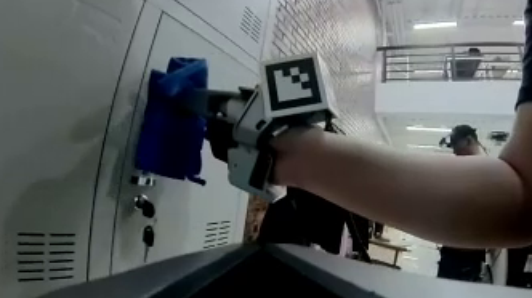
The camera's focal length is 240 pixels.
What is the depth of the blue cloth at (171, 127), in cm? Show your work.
Real size: about 15.7 cm
Edges: (169, 176), (176, 58)
Size in pixels = sqrt((176 - 169)^2 + (176 - 58)^2) = 118 px
Depth = focal length * real size / size in pixels = 240 * 15.7 / 118 = 31.9 cm
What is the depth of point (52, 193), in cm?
21.5
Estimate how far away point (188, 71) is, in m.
0.284
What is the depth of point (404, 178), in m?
0.218
